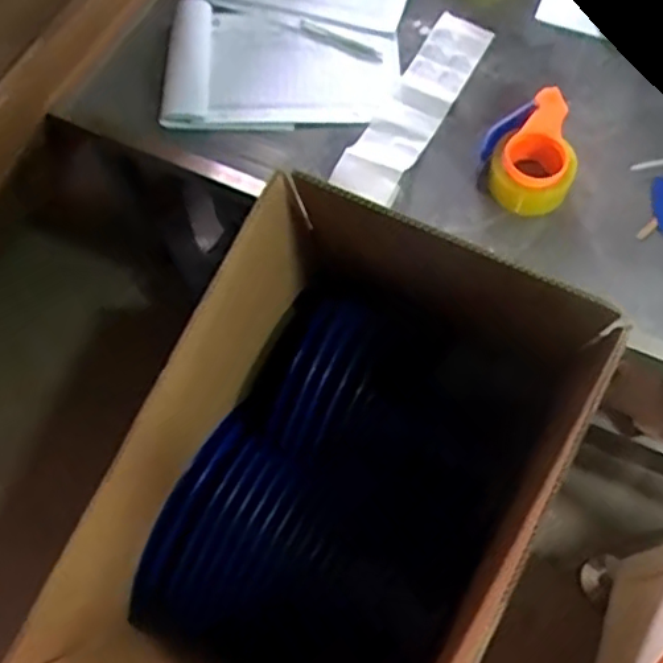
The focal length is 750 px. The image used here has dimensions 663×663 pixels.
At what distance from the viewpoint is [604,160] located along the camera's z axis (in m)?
0.981

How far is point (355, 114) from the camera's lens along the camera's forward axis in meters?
1.016

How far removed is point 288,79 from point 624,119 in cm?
47.0

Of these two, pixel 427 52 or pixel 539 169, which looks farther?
pixel 427 52

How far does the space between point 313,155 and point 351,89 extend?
0.123 meters

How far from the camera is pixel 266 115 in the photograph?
40.15 inches

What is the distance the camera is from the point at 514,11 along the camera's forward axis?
3.666 feet

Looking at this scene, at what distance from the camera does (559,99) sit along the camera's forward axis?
0.956 m

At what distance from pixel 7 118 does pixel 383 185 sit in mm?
454

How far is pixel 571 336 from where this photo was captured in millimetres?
848

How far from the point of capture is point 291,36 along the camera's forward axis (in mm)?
1103

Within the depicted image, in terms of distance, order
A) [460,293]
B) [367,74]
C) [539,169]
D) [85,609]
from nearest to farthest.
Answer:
[85,609] < [460,293] < [539,169] < [367,74]

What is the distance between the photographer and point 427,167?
39.29 inches

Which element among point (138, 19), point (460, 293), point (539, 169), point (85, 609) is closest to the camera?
point (85, 609)

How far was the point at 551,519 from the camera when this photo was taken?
3.887 ft

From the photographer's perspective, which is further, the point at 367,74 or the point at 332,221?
the point at 367,74

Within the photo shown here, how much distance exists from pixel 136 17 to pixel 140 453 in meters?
0.746

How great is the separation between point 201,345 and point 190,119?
1.355 feet

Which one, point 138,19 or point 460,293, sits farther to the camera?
point 138,19

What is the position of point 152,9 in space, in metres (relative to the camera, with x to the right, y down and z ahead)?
(-0.279, -0.501, 1.151)

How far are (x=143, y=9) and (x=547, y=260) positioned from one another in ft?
2.438

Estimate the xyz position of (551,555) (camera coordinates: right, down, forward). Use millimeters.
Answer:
(340, 345, 1161)

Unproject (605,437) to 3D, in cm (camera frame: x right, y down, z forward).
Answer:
(44.9, 17.4, 122.1)
